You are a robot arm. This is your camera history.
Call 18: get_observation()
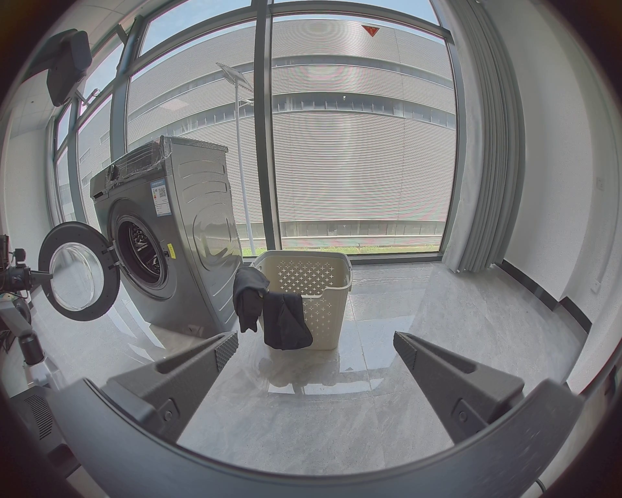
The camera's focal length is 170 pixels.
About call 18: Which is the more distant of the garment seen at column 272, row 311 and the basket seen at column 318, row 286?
That's the basket.
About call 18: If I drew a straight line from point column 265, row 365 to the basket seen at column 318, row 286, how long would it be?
I get 41.6cm.
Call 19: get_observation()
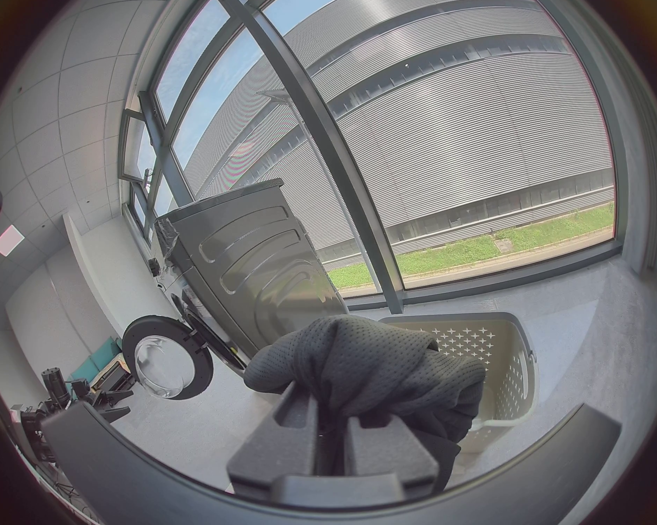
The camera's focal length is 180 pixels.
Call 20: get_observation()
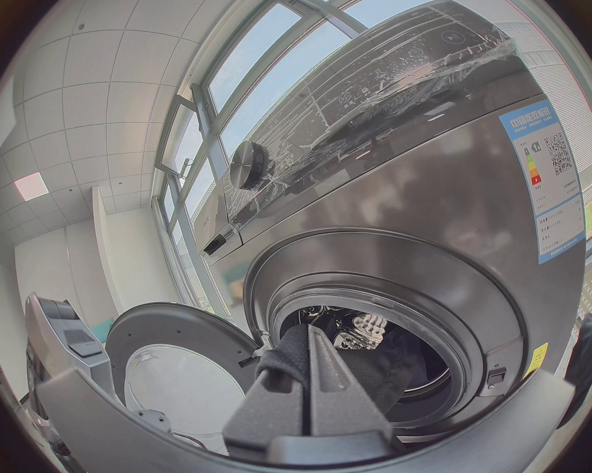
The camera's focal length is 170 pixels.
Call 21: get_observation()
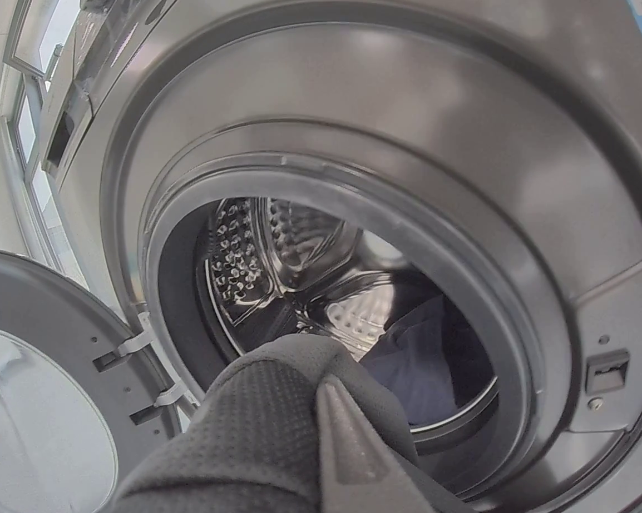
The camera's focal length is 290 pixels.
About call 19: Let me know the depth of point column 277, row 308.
About 45.1cm.
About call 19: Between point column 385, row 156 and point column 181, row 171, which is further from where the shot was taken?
Point column 181, row 171, I'd say.
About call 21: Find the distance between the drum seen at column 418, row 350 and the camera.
Depth: 33.4cm.
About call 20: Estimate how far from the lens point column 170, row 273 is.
Roughly 305.1cm from the viewpoint.
